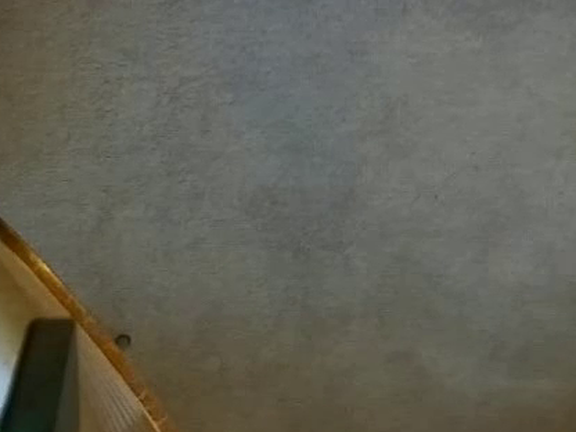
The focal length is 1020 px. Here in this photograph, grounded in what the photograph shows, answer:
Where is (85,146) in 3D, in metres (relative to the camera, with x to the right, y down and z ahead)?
(-0.274, -0.094, 1.347)

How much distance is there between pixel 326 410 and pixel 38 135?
63.2 cm

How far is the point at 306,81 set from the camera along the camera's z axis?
140.4cm

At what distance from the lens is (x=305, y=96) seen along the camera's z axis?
1.412 m

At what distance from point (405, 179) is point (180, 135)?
340 mm

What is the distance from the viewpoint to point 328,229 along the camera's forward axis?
149.2 cm

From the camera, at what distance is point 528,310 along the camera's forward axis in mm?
1637

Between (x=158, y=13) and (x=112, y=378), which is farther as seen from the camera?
(x=158, y=13)

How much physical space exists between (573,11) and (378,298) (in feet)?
1.615

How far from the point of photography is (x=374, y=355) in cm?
159.0

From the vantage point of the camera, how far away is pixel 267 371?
1.549 metres

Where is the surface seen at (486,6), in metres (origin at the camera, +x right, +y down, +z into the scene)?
(0.269, -0.289, 1.445)

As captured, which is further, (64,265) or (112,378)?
(64,265)

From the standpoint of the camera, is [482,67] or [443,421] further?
[443,421]

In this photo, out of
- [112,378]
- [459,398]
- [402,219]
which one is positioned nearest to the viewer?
[112,378]

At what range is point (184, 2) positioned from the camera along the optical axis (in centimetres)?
131.7

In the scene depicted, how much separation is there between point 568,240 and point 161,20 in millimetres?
721

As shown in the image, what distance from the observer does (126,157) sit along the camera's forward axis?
1.370m

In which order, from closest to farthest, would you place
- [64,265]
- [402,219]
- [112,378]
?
1. [112,378]
2. [64,265]
3. [402,219]

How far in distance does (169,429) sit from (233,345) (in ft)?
3.010

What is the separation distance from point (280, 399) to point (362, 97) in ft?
1.581

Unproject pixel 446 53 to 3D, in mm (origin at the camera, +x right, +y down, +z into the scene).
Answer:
(216, -226, 1450)

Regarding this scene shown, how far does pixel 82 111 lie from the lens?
1.329 m
